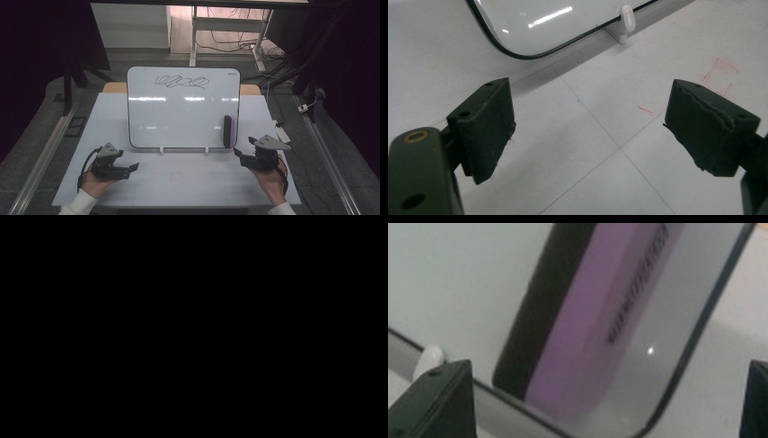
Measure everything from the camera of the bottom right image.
From the lens, the spot at (584, 396) is about 15.4cm away.
As far as I can tell, the spot at (573, 327) is 13.6cm from the camera.
The distance between the lens and the spot at (515, 298) is 19.8cm.
The spot at (462, 254) sits 21.0cm from the camera.
The spot at (462, 254) and the purple eraser @ (602, 279) sit about 10.2cm from each other.
The camera sees the purple eraser @ (602, 279) at a depth of 13.5cm.
